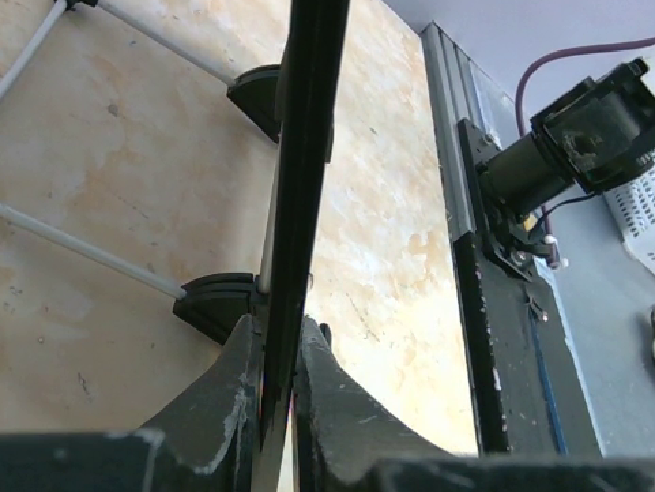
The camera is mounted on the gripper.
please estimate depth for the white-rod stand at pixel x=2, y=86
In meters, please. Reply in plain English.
Maybe 0.230 m.
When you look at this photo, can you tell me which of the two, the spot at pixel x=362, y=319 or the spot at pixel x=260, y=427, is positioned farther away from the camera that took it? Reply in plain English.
That's the spot at pixel x=362, y=319.
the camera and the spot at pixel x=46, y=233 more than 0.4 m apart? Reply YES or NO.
NO
